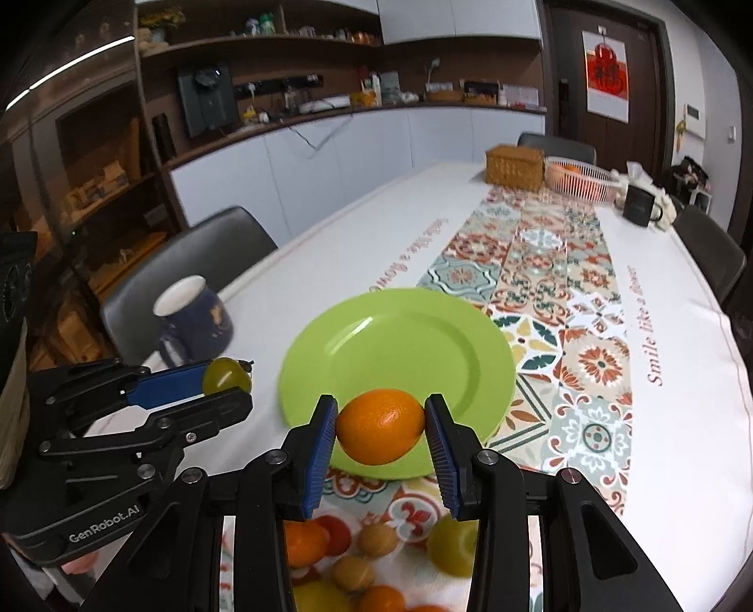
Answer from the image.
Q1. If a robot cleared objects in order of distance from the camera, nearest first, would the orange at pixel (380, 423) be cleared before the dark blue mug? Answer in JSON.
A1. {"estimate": "yes"}

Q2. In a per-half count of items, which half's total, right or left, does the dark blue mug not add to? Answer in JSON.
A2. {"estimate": "right"}

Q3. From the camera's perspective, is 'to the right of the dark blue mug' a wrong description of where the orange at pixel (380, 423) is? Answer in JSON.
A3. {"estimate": "no"}

